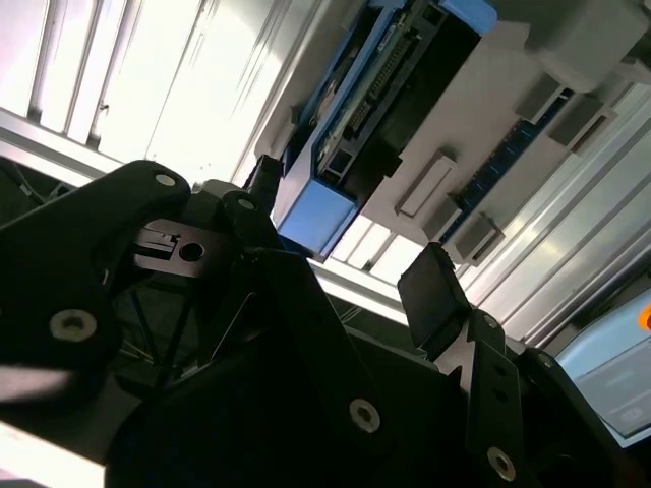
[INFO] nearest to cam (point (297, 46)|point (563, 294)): point (297, 46)
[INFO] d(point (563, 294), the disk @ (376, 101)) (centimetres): 34.8
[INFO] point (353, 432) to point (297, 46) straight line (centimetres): 25.8
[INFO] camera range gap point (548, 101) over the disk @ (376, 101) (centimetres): 12.5
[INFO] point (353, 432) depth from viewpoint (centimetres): 6.2
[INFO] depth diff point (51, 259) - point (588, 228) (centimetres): -28.5
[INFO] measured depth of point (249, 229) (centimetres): 10.4
